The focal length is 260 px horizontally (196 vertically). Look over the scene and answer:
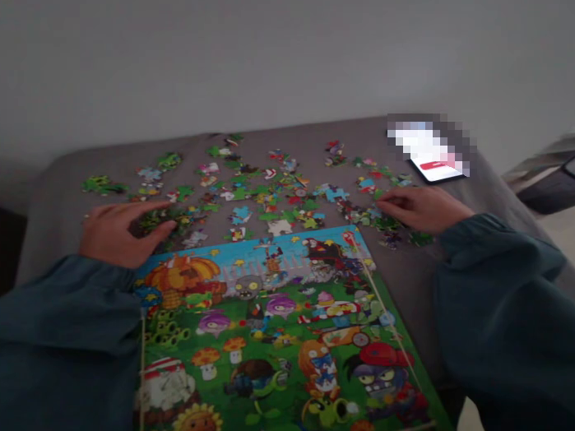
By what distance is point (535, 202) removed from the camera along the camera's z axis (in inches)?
45.99

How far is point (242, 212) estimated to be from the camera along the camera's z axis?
1.259 feet

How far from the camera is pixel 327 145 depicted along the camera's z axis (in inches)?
17.72

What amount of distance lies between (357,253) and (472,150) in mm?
298

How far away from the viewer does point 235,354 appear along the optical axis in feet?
0.908

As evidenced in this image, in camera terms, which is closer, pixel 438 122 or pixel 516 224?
pixel 516 224

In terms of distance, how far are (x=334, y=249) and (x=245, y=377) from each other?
21.2cm

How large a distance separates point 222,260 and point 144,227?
0.126 meters

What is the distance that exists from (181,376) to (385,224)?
33.8 centimetres

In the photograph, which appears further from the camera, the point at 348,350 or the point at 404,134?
the point at 404,134

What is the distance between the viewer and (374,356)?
0.903 ft

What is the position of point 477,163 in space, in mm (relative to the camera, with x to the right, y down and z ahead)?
(304, -111, 412)

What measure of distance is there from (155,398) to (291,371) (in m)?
0.136

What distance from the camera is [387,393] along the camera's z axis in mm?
254

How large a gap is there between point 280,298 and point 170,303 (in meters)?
0.129

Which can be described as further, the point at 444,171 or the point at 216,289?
the point at 444,171

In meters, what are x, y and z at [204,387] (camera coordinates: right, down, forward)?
(-0.083, 0.231, 0.260)

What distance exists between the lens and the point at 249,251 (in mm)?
349

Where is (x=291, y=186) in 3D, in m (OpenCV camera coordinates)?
(0.006, -0.058, 0.405)

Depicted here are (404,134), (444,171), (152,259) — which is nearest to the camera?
(152,259)

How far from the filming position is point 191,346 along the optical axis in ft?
0.925

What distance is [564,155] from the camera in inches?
42.19

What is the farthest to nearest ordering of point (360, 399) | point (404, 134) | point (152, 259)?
point (404, 134) → point (152, 259) → point (360, 399)
